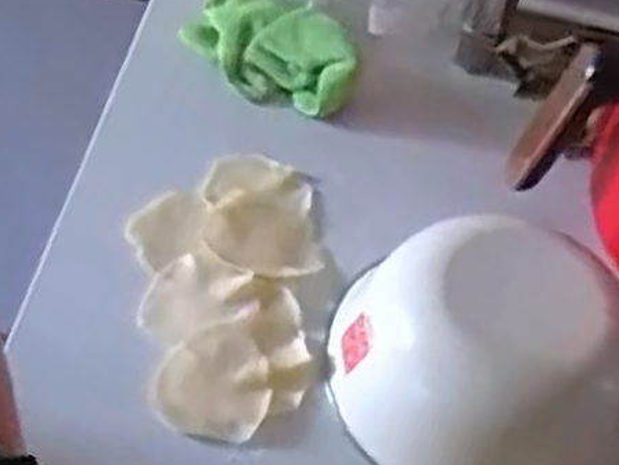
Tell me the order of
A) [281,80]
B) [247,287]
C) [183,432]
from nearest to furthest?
[183,432], [247,287], [281,80]

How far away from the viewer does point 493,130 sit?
0.827 metres

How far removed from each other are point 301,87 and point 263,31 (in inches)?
1.97

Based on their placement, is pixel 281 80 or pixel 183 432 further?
pixel 281 80

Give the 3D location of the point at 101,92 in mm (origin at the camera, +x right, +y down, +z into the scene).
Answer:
(-194, -131, 963)

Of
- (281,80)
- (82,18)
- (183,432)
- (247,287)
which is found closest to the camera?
(183,432)

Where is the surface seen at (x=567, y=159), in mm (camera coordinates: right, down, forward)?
(187, -52, 765)

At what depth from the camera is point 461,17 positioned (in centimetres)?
80.7

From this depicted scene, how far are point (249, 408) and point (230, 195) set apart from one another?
0.163 m

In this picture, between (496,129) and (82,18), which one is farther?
(82,18)

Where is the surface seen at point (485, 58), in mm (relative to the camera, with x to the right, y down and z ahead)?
(134, -132, 807)

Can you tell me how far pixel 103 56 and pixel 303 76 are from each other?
0.256 meters

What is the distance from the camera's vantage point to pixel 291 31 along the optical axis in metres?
0.767

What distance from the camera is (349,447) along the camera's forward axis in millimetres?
599

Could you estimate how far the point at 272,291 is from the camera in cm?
65.7

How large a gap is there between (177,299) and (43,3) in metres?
0.412

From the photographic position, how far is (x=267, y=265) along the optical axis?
0.665m

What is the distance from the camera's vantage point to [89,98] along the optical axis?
3.178 ft

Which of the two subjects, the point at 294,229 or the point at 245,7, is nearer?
the point at 294,229

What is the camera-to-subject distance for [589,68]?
2.048 ft

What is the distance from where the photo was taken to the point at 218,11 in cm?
81.0

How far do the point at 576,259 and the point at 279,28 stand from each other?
291 mm

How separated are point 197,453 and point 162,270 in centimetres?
13.1
